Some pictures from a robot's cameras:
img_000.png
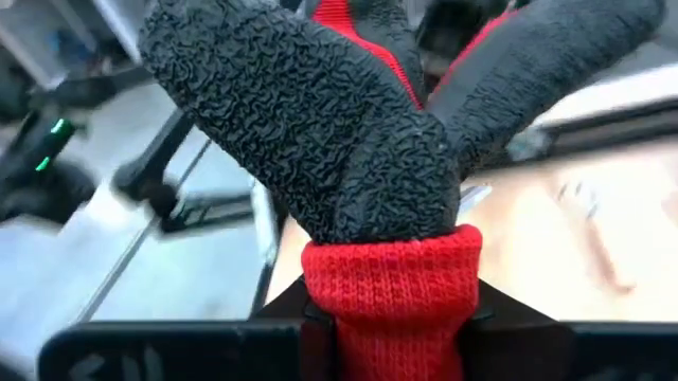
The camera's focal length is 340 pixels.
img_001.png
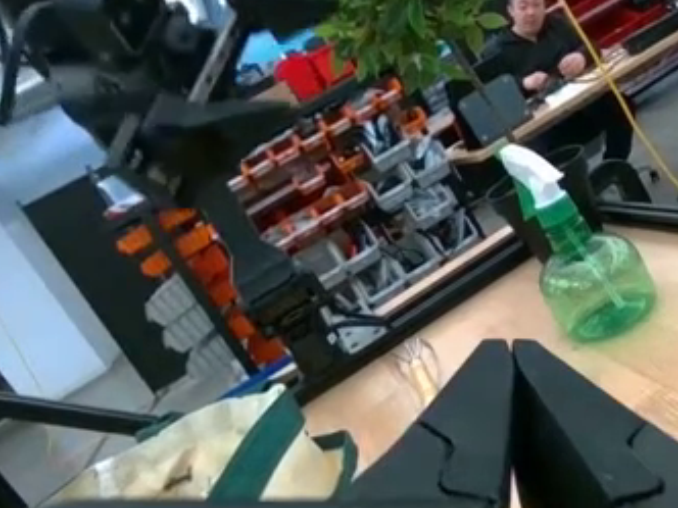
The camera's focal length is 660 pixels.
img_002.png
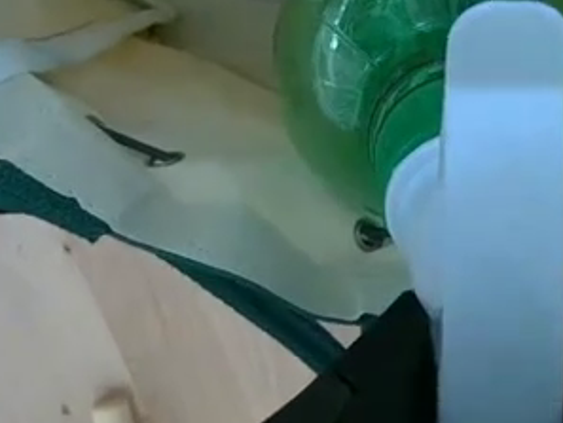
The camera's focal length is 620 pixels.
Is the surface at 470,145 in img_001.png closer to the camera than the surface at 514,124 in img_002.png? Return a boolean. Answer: false
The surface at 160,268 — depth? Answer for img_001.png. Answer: ~3168mm
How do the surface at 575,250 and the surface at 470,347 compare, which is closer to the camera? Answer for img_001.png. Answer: the surface at 575,250
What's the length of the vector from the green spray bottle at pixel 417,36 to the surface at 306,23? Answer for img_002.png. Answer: ~35mm
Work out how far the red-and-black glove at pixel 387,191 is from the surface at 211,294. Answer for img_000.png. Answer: ~1885mm
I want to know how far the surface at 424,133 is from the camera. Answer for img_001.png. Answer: ~2483mm
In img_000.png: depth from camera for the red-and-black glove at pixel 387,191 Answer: ~62mm
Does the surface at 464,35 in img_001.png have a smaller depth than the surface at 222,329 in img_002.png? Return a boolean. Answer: false
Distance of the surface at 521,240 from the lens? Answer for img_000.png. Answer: ~429mm
